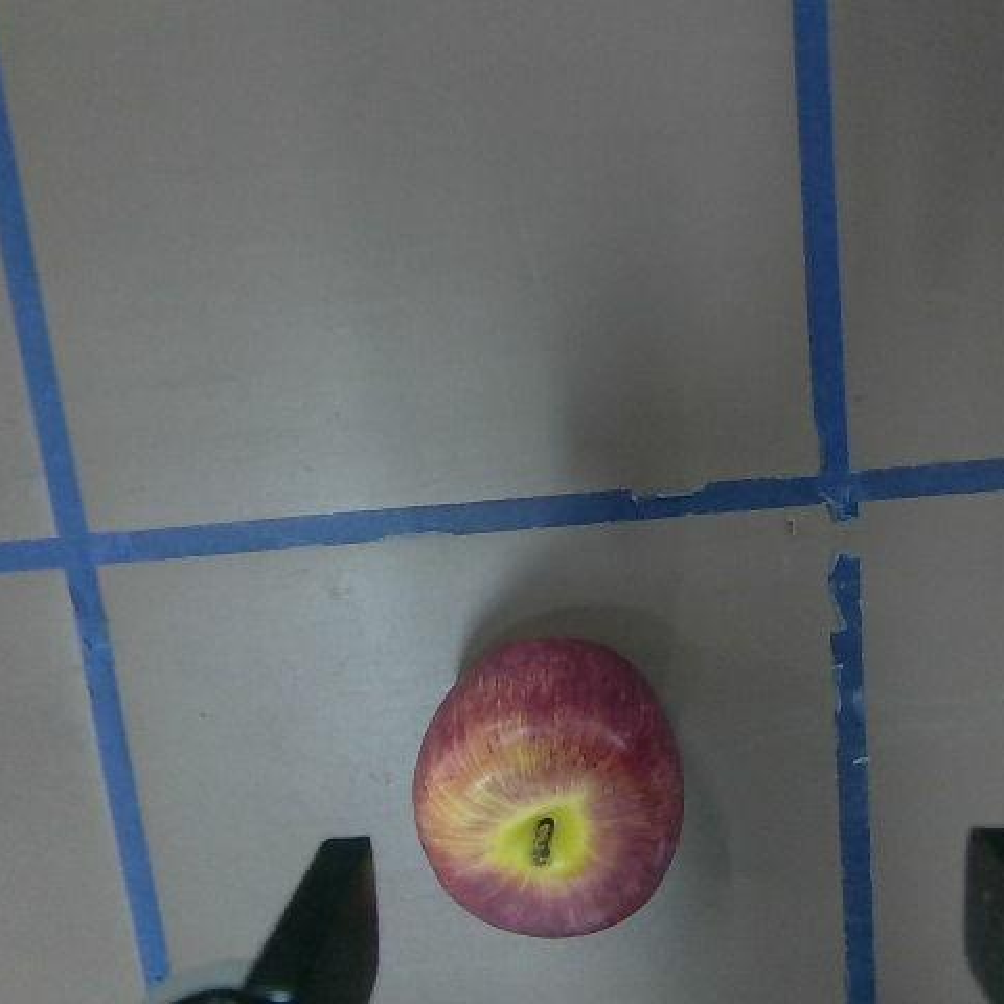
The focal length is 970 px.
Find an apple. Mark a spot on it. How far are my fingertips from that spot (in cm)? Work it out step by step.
Where the fingertips would meet: pixel (664, 853), depth: about 16.0 cm
Apple: pixel (549, 764), depth: about 25.1 cm
Ahead = object depth - fingertip depth = 25.1 - 16.0 = 9.1 cm
Right of the fingertips: about -2.3 cm
Down from the fingertips: about 0.9 cm
Total distance = sqrt(ahead^2 + right^2 + down^2) = sqrt(9.1^2 + (-2.3)^2 + 0.9^2) = 9.4 cm
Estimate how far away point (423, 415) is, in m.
0.297
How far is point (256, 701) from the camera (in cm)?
31.7
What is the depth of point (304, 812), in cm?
32.5
